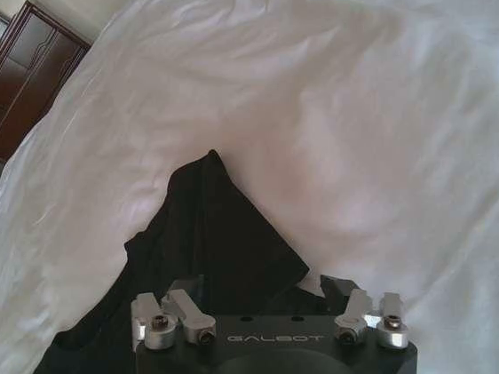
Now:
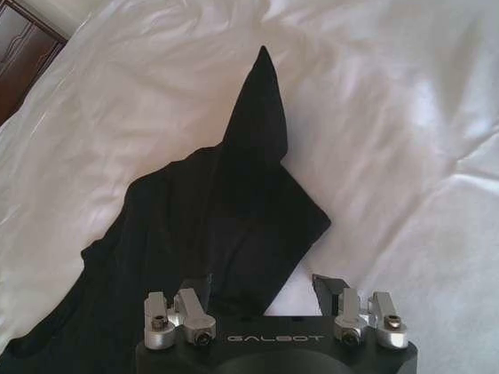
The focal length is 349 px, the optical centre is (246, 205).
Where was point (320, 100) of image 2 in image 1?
[386, 70]
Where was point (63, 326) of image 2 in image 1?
[110, 318]
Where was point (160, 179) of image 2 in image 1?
[205, 166]
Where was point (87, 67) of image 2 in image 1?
[117, 64]
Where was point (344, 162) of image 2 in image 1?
[422, 131]
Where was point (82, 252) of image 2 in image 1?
[125, 245]
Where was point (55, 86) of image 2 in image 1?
[84, 86]
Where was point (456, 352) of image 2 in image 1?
out of view
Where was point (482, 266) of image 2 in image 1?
out of view
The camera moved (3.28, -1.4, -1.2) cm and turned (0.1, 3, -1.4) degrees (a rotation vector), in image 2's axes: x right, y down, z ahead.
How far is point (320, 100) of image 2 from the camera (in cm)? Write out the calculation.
In image 1: (386, 70)
Lens distortion: small
Without the rotation = (386, 70) rotated by (-0.1, -3, 1.4) degrees = (368, 76)
Parallax in x = 368 - 320 = 48 px
Pixels from centre = 368 - 246 = 122 px
Depth = (focal length × move right - pixels from centre × move ahead) / parallax = (349 × 3.28 - 122 × (-1.2)) / 48 = (1144.72 - (-146.4)) / 48 = 1291.12 / 48 = 26.9 cm
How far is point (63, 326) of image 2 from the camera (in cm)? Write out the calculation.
In image 1: (110, 318)
Lens distortion: small
Without the rotation = (110, 318) rotated by (-0.1, -3, 1.4) degrees = (86, 318)
Parallax in x = 86 - 63 = 23 px
Pixels from centre = 86 - 246 = -160 px
Depth = (focal length × move right - pixels from centre × move ahead) / parallax = (349 × 3.28 - (-160) × (-1.2)) / 23 = (1144.72 - 192) / 23 = 952.72 / 23 = 41.4 cm
